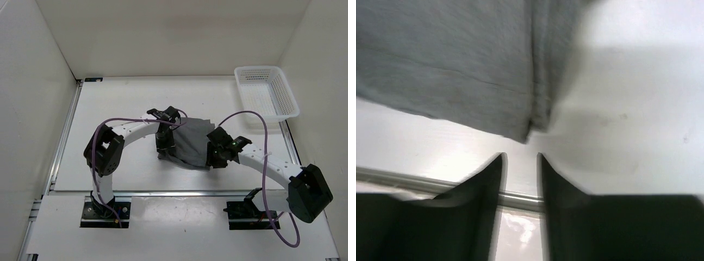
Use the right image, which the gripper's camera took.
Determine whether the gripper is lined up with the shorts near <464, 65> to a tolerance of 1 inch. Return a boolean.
False

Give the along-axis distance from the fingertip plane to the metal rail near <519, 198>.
Approximately 17 millimeters.

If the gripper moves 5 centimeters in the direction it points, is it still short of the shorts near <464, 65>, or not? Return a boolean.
True

